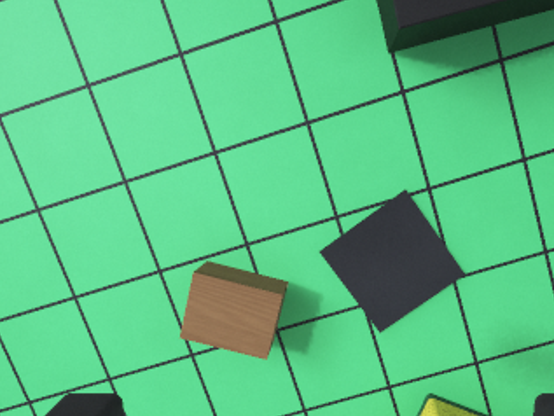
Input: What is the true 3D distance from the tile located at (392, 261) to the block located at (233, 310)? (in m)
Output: About 0.10 m.
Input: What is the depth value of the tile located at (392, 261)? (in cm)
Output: 32 cm from the camera.
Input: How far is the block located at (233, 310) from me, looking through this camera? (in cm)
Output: Around 30 cm.
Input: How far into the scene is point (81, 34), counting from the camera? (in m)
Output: Approximately 0.33 m.
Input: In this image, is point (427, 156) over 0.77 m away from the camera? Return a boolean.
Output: false
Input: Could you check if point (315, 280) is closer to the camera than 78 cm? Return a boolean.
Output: true
